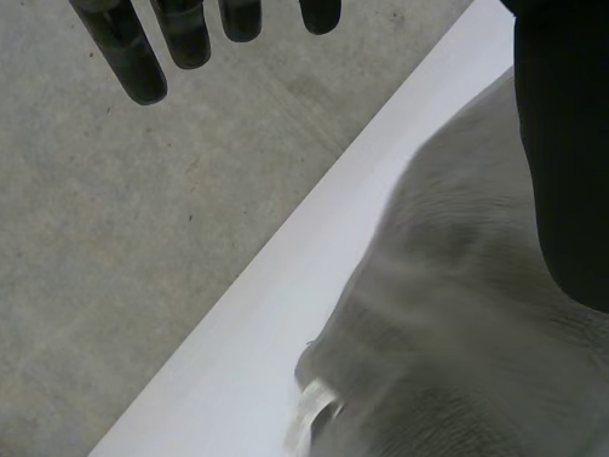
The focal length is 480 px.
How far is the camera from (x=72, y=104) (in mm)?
584

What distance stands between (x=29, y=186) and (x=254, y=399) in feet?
1.299

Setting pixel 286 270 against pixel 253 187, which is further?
pixel 253 187

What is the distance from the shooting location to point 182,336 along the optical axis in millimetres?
645

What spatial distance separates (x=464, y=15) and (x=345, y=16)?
0.197m

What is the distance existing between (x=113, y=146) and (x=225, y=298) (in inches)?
9.35

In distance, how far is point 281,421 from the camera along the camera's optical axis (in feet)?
1.068

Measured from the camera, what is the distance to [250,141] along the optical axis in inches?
25.64

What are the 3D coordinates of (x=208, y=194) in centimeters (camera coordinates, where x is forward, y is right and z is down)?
(64.1, -12.6, -4.5)

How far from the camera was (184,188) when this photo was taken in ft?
2.072

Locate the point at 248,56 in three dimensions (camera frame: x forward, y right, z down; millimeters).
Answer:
(641, -75, -233)

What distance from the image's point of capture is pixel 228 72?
0.635 m

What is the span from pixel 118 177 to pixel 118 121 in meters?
0.069

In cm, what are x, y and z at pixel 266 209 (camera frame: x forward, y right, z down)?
(66.6, -5.1, -2.7)

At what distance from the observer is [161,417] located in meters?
0.508

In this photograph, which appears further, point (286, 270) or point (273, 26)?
point (273, 26)

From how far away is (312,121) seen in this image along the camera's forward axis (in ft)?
2.215

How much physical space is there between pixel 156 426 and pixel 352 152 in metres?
0.406

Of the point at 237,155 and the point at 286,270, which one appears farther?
the point at 237,155

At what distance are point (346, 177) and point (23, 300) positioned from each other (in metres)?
0.415

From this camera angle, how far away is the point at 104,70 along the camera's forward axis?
591 mm
